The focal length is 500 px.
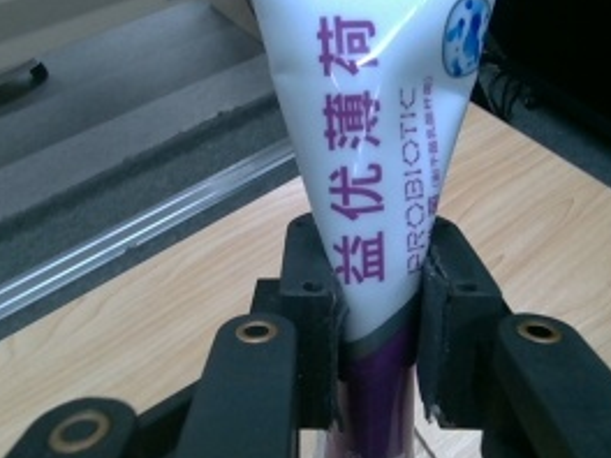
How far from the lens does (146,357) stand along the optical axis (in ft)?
1.218

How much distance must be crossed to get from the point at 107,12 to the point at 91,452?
139.1cm

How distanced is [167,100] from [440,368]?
1.645 metres

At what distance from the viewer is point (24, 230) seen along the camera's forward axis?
129.1 centimetres

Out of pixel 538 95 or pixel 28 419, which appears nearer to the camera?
pixel 28 419

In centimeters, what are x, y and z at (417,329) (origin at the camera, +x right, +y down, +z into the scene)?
(2.1, 1.8, 9.2)

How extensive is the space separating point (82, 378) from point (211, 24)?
1781mm

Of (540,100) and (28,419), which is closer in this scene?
(28,419)

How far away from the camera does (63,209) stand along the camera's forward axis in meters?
1.332

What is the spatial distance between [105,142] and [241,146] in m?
0.405

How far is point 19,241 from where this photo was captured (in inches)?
49.96

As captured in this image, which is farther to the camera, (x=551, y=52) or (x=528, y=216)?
(x=551, y=52)

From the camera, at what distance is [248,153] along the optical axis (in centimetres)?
144.6

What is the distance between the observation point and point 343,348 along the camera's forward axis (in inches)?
3.56

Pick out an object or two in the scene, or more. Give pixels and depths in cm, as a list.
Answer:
- toothpaste tube (383,95): 7.4 cm

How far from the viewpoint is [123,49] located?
1.806m

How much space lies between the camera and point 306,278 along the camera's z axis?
0.082 meters

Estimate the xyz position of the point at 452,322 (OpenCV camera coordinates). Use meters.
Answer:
(0.023, 0.015, 0.078)
